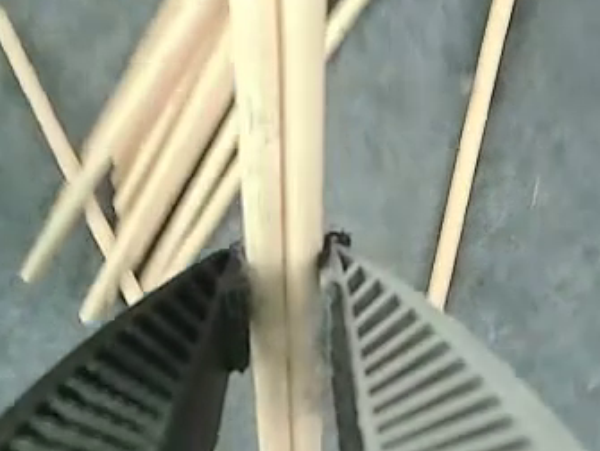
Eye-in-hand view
Estimate depth: the surface at (482, 195).
23.9 centimeters
Estimate depth: the surface at (153, 271).
25.4 centimeters
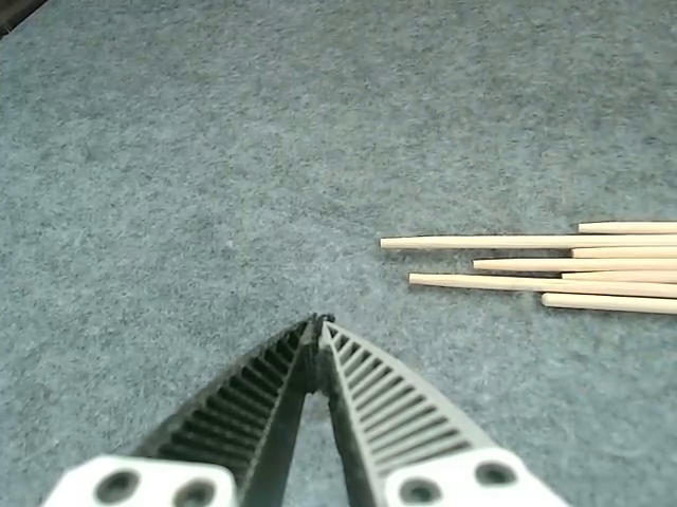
Estimate depth: the surface at (308, 219).
23.6 centimeters
Estimate depth: the surface at (586, 289).
20.2 centimeters
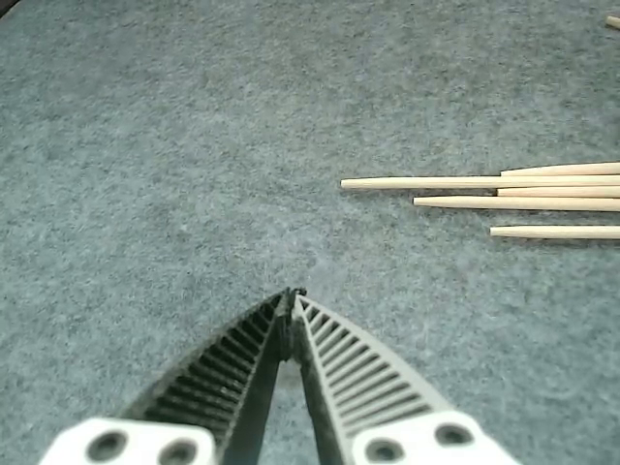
Estimate depth: the surface at (341, 115).
25.5 centimeters
Estimate depth: the surface at (205, 147).
25.6 centimeters
